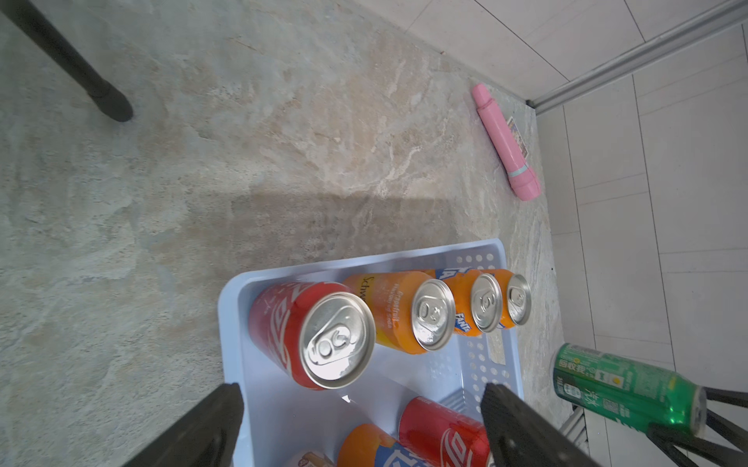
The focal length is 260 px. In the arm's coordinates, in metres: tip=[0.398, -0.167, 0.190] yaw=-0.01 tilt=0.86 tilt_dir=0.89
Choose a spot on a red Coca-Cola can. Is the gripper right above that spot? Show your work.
Red Coca-Cola can: pixel (306, 335)
Going straight down, the gripper lands at: (298, 358)
Offset right in the image ≈ 0.005 m
Offset up in the image ≈ 0.011 m
Image right, in the arm's axes = (cos(yaw), sin(yaw)) = (cos(-0.01), sin(-0.01)) = (1.000, -0.010)
Image up, in the arm's axes = (-sin(yaw), cos(yaw)) = (0.010, 1.000)
Move = offset right · image right + offset up · image up = 0.005 · (1.000, -0.010) + 0.011 · (0.010, 1.000) = (0.005, 0.011) m
New position = tip + move = (0.398, -0.167) + (0.005, 0.011) = (0.403, -0.156) m
Distance to move = √(0.005² + 0.011²) = 0.012 m
Lined up (within 0.02 m)? 0.012 < 0.02, so yes
